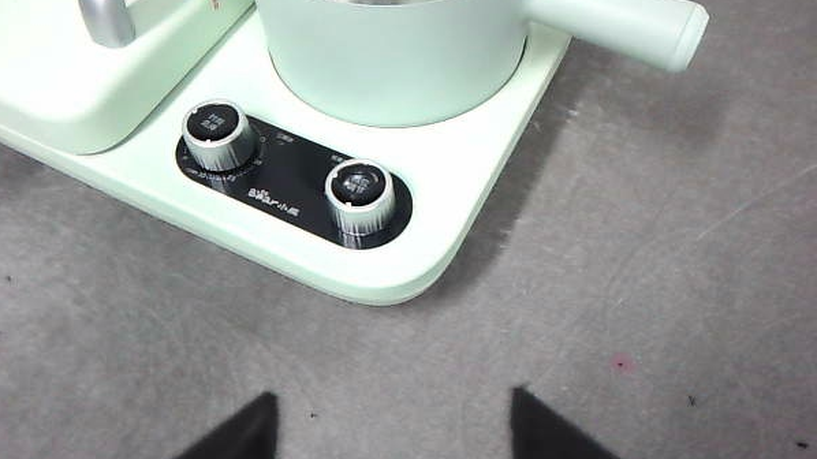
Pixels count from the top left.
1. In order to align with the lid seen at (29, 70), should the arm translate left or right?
left
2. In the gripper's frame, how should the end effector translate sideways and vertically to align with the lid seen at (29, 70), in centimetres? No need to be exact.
19 centimetres to the left / 5 centimetres up
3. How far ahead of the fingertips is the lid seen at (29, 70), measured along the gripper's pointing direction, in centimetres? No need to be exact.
23 centimetres
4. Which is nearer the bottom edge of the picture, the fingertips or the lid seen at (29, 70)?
the fingertips
